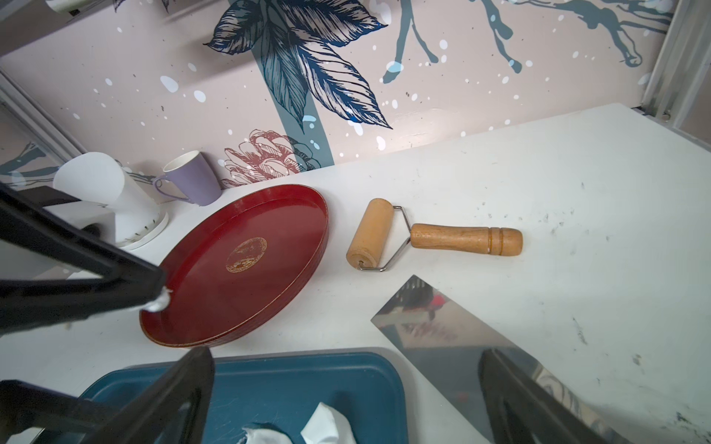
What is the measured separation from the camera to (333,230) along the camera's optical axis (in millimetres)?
397

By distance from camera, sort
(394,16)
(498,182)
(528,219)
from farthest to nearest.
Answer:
1. (394,16)
2. (498,182)
3. (528,219)

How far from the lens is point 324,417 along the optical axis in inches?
7.71

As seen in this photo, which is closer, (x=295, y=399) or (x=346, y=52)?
(x=295, y=399)

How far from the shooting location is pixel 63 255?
0.085 metres

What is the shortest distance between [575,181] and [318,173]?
439 millimetres

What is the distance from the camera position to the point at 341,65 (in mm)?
467

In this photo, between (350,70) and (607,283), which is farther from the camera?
(350,70)

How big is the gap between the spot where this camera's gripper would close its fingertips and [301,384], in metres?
0.179

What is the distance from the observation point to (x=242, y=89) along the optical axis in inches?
20.11

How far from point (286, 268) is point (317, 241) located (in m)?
0.058

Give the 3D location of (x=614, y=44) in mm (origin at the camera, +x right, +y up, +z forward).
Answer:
(415, 261, 399)

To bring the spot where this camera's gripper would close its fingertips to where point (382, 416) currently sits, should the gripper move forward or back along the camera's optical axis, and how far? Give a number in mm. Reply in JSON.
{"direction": "forward", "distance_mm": 106}

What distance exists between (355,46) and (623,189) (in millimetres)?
436

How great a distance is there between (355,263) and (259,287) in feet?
0.473

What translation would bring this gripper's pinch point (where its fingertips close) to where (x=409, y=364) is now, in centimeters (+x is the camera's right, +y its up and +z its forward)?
(4.7, -7.3, 13.2)

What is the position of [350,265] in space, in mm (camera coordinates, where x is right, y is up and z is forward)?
(-9, -58, 334)

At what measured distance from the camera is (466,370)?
0.211 meters

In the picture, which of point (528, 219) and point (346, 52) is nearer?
point (528, 219)

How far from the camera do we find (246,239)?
1.448 feet

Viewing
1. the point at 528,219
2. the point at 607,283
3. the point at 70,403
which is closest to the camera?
the point at 70,403

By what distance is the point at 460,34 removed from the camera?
42.0 cm

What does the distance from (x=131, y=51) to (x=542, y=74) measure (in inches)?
30.34

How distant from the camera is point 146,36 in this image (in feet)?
1.545

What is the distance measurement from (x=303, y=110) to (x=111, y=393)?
0.497m

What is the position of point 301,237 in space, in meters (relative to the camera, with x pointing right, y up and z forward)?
(-0.087, -0.027, 0.399)

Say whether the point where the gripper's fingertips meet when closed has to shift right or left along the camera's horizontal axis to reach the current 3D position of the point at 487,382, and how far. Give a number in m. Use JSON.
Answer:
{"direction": "right", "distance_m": 0.040}
